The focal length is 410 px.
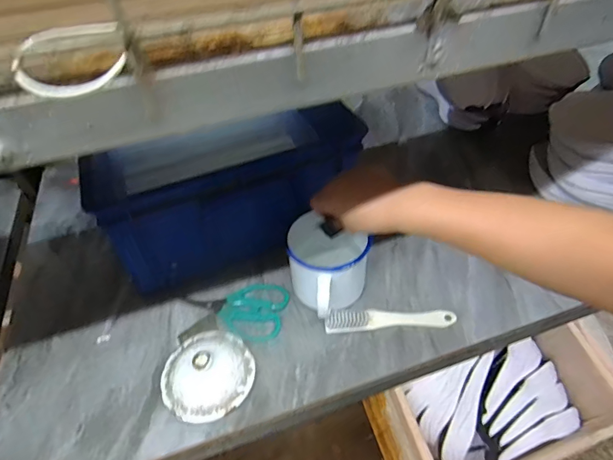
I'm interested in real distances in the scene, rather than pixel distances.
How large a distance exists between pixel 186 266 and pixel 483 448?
2.624ft

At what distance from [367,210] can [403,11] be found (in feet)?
0.759

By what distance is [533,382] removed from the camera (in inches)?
37.59

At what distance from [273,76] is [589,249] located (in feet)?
0.884

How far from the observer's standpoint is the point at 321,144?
21.20 inches

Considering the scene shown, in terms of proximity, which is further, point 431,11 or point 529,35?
point 529,35

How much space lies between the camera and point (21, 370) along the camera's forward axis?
49.7 centimetres

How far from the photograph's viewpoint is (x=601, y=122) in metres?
0.595

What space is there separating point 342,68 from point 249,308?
0.399 meters

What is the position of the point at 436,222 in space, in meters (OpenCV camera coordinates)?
(0.118, -0.007, 0.365)

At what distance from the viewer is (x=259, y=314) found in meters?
0.529

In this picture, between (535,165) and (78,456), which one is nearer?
(78,456)

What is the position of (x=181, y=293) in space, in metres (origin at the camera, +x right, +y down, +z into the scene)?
(-0.172, 0.088, 0.565)

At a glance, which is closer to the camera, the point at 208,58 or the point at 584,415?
the point at 208,58

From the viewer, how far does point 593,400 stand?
92.3 cm

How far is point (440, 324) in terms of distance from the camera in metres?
0.505

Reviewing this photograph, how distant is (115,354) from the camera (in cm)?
50.5

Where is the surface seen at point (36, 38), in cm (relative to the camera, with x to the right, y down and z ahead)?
(-10.9, -7.7, 16.6)

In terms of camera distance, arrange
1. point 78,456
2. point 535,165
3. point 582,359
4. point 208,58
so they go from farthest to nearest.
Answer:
1. point 582,359
2. point 535,165
3. point 78,456
4. point 208,58

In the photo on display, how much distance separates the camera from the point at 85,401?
1.528ft

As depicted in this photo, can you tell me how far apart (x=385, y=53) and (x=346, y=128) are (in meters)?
0.337

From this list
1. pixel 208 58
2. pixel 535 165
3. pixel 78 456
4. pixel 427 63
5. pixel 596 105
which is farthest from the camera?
pixel 535 165

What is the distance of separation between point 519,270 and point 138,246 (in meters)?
0.437
